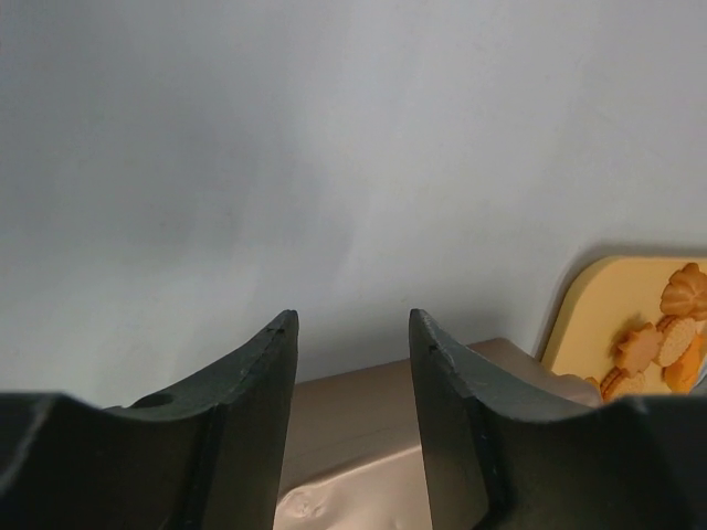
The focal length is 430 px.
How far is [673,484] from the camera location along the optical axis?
0.031 metres

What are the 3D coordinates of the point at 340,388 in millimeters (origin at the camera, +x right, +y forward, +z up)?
(-8, 204, -57)

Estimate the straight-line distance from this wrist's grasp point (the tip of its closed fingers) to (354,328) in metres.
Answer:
0.062

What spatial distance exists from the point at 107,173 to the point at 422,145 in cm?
12.3

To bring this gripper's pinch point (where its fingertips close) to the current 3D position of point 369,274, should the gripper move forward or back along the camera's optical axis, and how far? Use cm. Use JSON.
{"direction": "forward", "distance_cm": 5.3}

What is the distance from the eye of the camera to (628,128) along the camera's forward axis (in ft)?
0.804

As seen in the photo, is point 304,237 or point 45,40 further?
point 304,237

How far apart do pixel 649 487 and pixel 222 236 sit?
153 mm

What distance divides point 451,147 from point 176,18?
0.392 feet

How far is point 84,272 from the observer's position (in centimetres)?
14.7

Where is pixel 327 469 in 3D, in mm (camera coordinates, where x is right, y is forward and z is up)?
(-11, 153, -72)

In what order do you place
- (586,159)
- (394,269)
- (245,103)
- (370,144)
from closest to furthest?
(245,103) < (370,144) < (394,269) < (586,159)

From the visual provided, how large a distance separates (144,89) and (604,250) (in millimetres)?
273

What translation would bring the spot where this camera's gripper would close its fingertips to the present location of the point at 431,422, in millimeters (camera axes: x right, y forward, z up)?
(20, -42, -21)

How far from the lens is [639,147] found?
256mm

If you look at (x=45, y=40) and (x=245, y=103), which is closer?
(x=45, y=40)

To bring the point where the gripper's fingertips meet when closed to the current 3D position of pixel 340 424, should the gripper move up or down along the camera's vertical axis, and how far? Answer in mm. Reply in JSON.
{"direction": "down", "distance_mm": 46}

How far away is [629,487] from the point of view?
36 mm

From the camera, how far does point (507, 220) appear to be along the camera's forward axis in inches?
9.04

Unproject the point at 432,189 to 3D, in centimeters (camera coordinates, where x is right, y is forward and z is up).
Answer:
(3.5, 20.0, 3.7)

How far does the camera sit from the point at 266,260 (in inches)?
6.94

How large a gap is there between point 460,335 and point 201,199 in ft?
0.525

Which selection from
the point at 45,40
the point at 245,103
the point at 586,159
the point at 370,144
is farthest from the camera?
the point at 586,159

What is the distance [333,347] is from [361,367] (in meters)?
0.023

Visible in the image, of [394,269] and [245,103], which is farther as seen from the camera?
[394,269]

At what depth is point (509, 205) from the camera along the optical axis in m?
0.226

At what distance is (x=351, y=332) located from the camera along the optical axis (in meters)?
0.211
